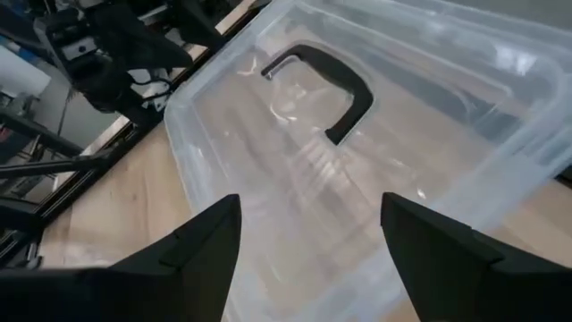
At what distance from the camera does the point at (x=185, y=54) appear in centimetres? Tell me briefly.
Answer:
26.1 centimetres or so.
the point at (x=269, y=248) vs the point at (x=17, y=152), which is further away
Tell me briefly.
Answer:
It would be the point at (x=17, y=152).
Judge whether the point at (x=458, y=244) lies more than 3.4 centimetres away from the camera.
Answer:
Yes.
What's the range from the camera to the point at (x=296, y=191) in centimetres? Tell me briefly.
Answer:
It's roughly 35.2 centimetres from the lens.
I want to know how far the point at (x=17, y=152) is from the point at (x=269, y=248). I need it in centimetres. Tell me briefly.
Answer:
Close to 182.5 centimetres.
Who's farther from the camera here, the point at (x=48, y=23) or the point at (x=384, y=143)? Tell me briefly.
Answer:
The point at (x=384, y=143), I'd say.
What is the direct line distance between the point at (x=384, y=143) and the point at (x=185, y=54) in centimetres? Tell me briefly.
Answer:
Straight line: 22.3 centimetres.
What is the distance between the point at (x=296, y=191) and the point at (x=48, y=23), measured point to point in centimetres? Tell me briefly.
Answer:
The distance is about 27.6 centimetres.
